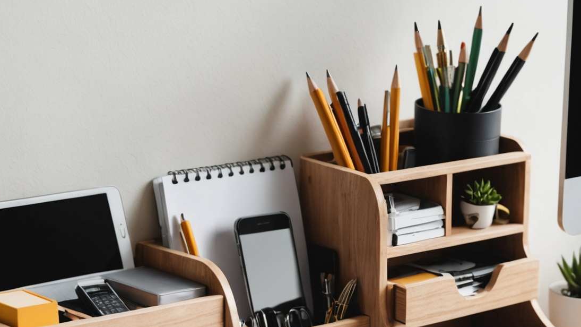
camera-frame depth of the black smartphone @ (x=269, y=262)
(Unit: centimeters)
175.8
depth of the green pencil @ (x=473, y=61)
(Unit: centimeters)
180.8
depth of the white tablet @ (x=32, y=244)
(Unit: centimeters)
164.3
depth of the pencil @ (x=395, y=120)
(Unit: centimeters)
178.4
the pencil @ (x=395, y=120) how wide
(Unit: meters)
0.008
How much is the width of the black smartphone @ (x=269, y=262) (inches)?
2.2
